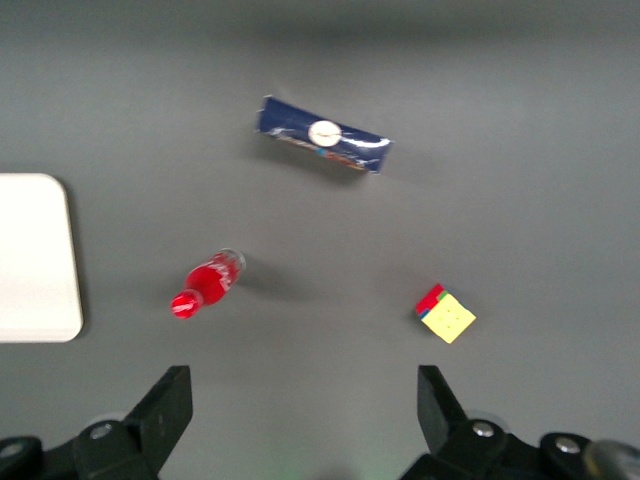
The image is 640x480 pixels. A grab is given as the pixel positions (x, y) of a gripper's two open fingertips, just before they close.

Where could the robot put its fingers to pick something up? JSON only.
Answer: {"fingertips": [[176, 284], [207, 313]]}

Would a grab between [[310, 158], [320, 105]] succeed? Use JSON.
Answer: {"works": true}

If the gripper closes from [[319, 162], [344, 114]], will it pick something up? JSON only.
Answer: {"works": true}

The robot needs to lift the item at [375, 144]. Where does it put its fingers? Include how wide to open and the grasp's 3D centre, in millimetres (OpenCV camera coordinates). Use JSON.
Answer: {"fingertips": [[316, 157], [331, 113]], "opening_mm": 56, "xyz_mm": [-1, -129, 474]}

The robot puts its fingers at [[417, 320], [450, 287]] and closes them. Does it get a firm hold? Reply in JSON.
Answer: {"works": true}

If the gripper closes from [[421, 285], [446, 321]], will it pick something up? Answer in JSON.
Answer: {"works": false, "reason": "finger_hits_object"}

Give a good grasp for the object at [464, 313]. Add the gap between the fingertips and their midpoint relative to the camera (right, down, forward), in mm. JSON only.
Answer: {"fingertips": [[413, 314], [470, 307]], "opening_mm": 89, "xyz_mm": [182, 109, 595]}

